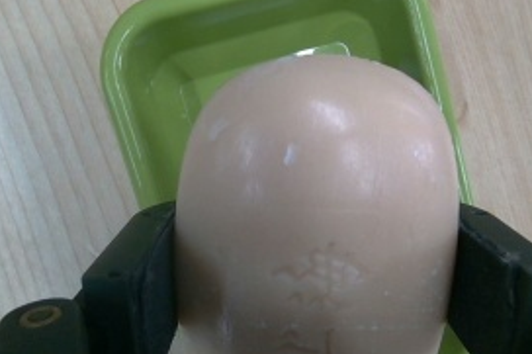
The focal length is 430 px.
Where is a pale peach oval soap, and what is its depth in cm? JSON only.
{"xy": [317, 198], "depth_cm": 7.3}
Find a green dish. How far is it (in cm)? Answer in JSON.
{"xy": [200, 32], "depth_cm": 12.4}
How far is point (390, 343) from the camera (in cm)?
8.2
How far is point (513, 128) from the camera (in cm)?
15.7
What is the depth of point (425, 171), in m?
0.077
